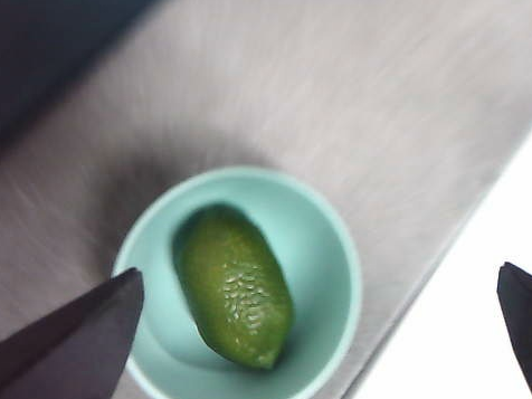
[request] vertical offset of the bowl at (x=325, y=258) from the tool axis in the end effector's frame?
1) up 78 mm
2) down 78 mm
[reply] 2) down 78 mm
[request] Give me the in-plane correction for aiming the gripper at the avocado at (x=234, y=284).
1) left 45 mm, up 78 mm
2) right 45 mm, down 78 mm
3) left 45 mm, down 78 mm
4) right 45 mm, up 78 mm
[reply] 3) left 45 mm, down 78 mm
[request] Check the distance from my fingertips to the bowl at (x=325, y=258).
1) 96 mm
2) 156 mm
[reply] 2) 156 mm
